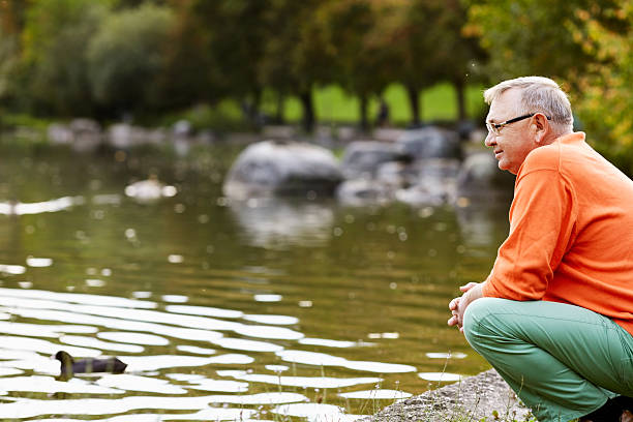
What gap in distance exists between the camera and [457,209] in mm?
22203

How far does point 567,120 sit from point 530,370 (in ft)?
3.85

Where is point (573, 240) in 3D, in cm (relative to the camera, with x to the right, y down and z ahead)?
(115, 13, 439)

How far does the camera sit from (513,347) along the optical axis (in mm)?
4488

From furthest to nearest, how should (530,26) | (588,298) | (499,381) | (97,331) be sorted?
(530,26) > (97,331) > (499,381) > (588,298)

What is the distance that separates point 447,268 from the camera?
12734mm

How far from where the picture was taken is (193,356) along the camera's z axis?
7457 millimetres

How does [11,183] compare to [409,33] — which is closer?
[11,183]

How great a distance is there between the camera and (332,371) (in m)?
7.05

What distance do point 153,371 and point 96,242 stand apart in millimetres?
8169

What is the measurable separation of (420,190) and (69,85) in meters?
57.5

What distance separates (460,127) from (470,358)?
4156cm

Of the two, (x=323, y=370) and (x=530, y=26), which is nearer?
(x=323, y=370)

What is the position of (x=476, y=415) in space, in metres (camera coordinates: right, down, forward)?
(0.87, 1.12, 5.36)

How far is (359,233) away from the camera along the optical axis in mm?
16875

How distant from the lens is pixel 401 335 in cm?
844

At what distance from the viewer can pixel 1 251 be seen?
13.4 meters

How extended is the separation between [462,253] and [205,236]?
4270 mm

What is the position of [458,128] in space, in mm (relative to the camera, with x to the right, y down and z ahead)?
(6954, -4021, 48000)

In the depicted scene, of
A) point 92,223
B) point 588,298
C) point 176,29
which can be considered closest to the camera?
point 588,298

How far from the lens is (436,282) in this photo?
11.5 m

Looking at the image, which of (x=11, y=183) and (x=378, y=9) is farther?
(x=378, y=9)

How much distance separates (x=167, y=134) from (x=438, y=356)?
6270cm
